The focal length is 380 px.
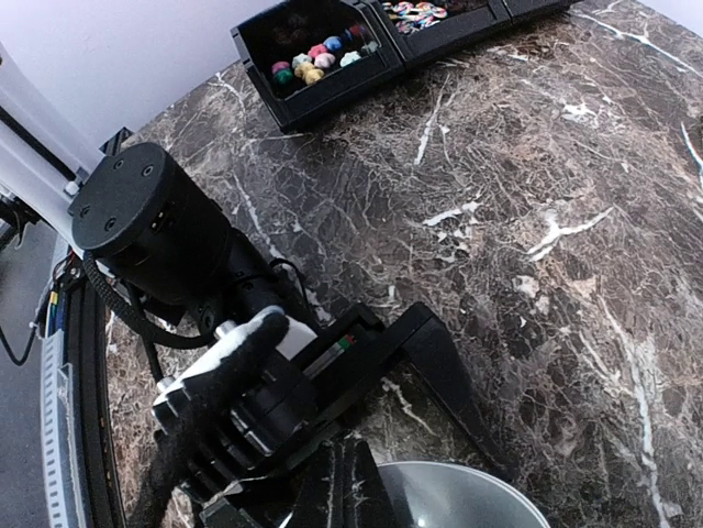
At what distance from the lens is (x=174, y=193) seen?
13.5 centimetres

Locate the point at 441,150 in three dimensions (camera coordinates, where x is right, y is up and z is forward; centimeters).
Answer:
(7.6, 8.7, 27.0)

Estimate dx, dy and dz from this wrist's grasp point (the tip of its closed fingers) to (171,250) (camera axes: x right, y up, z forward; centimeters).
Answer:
(-6.9, 5.8, 4.8)

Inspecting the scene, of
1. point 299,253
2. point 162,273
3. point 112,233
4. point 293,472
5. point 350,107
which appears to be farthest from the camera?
point 350,107

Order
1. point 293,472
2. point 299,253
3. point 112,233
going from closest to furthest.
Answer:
1. point 112,233
2. point 293,472
3. point 299,253

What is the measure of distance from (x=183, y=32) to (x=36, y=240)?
414mm

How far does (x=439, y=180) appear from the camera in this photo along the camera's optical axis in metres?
0.26

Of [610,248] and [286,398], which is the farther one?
[610,248]

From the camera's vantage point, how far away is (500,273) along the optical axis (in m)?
0.21

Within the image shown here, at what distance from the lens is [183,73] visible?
20.27 inches

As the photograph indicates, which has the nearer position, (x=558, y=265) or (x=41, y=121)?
(x=41, y=121)

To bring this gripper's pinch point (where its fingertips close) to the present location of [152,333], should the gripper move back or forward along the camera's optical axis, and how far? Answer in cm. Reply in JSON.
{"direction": "forward", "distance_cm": 5.1}

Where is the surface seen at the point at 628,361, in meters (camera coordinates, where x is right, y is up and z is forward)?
(0.155, -0.052, 0.157)

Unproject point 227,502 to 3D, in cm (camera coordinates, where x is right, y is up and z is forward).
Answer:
(-4.7, -9.7, 12.9)

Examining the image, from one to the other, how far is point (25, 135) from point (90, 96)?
47.9 centimetres

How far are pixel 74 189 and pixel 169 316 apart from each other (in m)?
0.10

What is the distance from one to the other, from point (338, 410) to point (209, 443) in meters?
0.09

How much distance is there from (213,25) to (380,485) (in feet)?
2.01

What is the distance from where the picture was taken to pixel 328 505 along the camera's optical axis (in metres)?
0.06

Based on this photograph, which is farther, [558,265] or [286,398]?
[558,265]

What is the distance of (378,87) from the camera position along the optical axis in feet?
1.09

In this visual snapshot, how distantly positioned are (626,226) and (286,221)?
0.24 meters

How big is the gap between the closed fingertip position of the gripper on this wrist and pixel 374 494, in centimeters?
2.8

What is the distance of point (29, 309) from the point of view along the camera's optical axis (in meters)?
0.40

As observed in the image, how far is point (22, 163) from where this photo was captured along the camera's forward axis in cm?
13.0

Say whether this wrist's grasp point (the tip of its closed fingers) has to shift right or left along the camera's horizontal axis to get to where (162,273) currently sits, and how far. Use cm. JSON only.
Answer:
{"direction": "left", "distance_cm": 7.5}

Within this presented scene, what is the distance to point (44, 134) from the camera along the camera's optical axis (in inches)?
5.35
